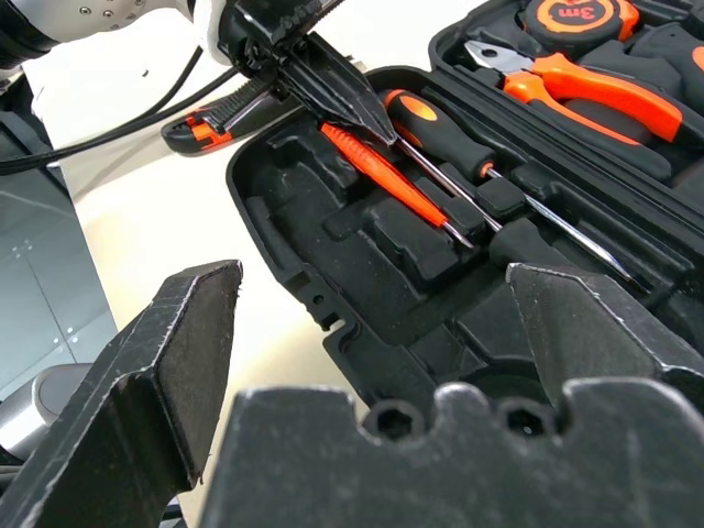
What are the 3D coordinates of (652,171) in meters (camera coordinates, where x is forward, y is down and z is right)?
(0.194, -0.040, 0.136)

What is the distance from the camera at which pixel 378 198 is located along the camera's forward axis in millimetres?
241

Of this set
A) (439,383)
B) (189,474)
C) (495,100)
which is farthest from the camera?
(495,100)

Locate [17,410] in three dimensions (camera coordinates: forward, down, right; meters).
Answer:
(0.334, 0.116, -0.255)

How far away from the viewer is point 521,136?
0.718 feet

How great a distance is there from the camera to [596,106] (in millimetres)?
231

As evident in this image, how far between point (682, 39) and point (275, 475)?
12.04 inches

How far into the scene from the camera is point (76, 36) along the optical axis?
256 millimetres

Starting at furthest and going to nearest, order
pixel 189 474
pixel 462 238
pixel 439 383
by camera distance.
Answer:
pixel 462 238 > pixel 439 383 > pixel 189 474

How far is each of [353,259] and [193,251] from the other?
9.8cm

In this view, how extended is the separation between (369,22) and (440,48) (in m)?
0.096

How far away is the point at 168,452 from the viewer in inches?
2.52

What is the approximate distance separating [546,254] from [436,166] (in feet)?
0.270

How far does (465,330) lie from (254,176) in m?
0.152

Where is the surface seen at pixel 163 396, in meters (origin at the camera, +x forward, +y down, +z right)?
(0.060, 0.019, -0.025)

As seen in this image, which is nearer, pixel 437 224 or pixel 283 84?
pixel 437 224

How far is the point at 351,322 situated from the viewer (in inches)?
7.11

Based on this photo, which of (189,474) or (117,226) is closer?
(189,474)

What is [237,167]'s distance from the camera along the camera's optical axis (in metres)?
0.248

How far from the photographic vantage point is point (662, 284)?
0.565 feet

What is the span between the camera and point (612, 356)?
66mm

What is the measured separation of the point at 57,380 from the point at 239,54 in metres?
0.303

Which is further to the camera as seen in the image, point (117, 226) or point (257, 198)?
point (117, 226)
